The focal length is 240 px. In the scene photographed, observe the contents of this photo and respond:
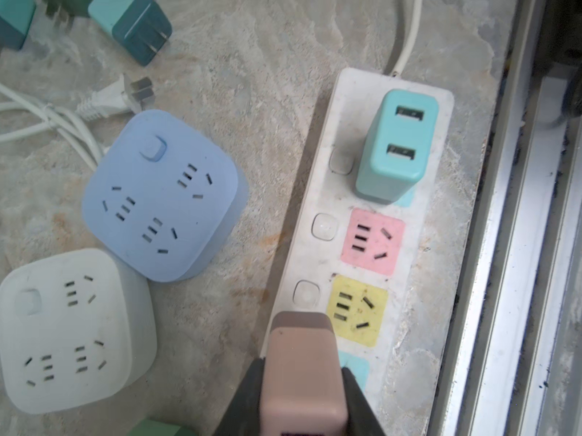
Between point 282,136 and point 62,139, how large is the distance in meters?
0.193

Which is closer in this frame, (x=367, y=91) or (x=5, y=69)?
(x=367, y=91)

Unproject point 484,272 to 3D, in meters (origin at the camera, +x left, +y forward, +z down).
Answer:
(-0.139, 0.170, 0.037)

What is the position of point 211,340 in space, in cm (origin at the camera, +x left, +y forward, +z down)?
(6.1, 18.4, 8.9)

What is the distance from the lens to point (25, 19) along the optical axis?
231mm

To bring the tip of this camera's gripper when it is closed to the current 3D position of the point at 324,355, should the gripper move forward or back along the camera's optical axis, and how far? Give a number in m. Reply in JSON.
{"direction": "back", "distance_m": 0.017}

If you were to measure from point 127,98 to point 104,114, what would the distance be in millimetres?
27

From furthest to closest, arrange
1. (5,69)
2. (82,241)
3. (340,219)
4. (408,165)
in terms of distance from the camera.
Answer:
1. (5,69)
2. (82,241)
3. (340,219)
4. (408,165)

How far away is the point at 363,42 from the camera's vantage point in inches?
7.96

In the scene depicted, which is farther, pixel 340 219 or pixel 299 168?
pixel 299 168

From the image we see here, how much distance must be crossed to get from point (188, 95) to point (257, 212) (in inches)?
4.39

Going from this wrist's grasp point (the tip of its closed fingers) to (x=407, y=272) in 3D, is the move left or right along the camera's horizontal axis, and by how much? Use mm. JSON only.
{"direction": "right", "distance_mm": 72}

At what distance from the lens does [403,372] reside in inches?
6.64

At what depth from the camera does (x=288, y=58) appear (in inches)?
8.14

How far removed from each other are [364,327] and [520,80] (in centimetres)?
20.6

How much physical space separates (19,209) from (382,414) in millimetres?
335

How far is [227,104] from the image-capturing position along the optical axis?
0.207 metres

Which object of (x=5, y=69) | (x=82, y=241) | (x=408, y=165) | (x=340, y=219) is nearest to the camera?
(x=408, y=165)

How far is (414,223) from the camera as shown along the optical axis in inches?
5.97

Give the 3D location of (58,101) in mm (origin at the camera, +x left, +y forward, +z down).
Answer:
(205, 224, -96)

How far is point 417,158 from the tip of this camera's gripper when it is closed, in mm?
101

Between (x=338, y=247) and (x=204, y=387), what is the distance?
143 millimetres

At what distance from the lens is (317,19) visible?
0.208 metres

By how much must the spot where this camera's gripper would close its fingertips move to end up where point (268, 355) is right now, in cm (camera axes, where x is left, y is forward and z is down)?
(0.8, -1.4, -1.4)

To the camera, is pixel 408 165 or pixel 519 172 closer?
pixel 408 165

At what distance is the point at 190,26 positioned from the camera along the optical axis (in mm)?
219

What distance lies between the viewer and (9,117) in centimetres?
22.6
